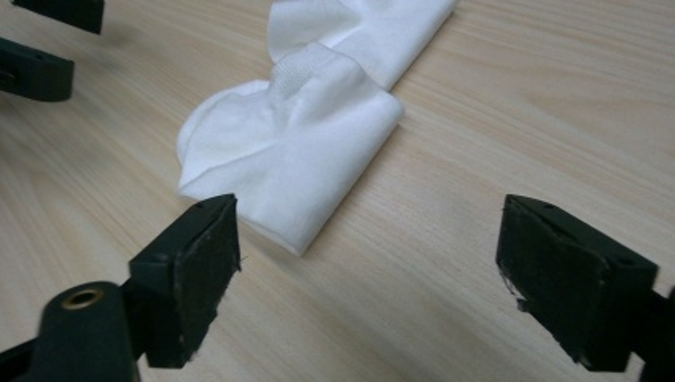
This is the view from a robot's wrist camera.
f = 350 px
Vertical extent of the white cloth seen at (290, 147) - 3.1 centimeters
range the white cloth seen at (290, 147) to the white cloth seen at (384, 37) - 8.3 centimeters
